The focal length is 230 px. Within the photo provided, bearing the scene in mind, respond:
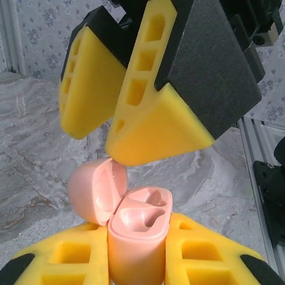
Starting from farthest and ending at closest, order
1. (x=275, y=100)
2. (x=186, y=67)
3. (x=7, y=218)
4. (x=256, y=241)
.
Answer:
(x=275, y=100), (x=256, y=241), (x=7, y=218), (x=186, y=67)

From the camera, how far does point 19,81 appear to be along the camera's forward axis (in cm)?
66.3

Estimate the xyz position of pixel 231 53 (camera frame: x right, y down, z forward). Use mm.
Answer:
(29, -29, 77)

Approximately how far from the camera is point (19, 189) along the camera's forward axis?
14.49 inches

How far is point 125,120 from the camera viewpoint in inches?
3.06

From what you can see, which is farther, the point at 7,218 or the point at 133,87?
the point at 7,218

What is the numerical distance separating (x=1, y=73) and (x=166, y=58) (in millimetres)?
779

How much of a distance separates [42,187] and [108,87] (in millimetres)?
309

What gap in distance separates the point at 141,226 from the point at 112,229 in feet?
0.034

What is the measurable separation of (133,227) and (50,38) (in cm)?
77.2

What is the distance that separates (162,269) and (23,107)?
0.584 meters

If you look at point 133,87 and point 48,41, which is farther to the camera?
point 48,41

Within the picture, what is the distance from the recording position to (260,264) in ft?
0.197

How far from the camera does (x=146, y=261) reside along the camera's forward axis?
68 mm

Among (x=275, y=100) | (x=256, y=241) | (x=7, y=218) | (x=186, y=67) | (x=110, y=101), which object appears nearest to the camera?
(x=186, y=67)

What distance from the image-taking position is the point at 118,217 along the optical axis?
0.243ft

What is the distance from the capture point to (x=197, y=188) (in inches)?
17.49

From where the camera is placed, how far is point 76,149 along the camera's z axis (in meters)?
0.469

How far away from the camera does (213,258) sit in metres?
0.067

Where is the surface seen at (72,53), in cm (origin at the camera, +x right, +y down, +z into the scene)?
(-3.9, -4.9, 12.7)

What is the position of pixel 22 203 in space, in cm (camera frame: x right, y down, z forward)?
(-18.6, 9.5, 34.8)
